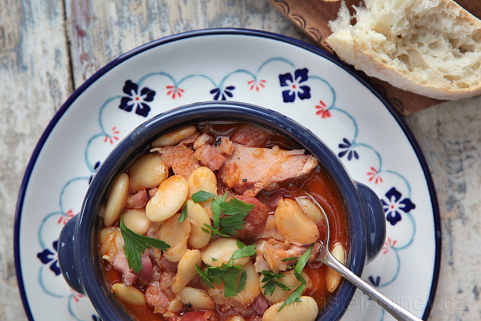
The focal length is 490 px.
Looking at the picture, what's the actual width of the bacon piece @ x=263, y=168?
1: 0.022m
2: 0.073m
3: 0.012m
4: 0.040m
1
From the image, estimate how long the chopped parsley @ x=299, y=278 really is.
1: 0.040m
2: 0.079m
1
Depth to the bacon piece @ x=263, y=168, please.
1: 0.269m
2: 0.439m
1
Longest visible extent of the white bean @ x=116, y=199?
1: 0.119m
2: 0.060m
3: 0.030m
3
